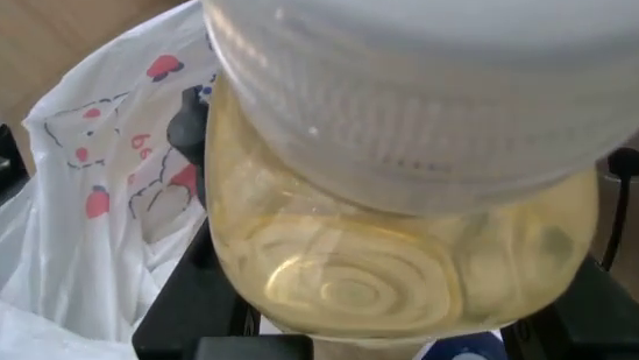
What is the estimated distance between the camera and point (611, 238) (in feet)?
0.824

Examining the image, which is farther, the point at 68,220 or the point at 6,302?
the point at 68,220

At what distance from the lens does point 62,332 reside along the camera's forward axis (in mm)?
206

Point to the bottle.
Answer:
[404, 233]

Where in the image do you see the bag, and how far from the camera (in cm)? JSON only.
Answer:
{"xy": [100, 220], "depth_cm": 29.8}

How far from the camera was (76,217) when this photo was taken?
277 millimetres

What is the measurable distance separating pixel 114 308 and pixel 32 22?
1.415ft

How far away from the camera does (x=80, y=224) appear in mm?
281

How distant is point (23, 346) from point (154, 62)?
189 mm

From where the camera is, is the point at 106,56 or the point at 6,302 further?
the point at 106,56

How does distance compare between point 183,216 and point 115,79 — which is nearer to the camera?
point 115,79

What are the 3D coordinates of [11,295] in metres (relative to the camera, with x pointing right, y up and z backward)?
(-0.176, -0.066, -0.224)

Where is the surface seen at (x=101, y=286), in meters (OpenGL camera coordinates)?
(-0.153, -0.074, -0.274)

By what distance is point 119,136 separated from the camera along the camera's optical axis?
12.15 inches

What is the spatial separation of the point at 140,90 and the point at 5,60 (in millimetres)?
350

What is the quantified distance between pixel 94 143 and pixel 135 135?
1.31 inches

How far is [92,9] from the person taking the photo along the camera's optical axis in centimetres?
52.5

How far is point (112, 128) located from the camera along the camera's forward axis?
11.78 inches

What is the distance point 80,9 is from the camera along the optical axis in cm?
51.7
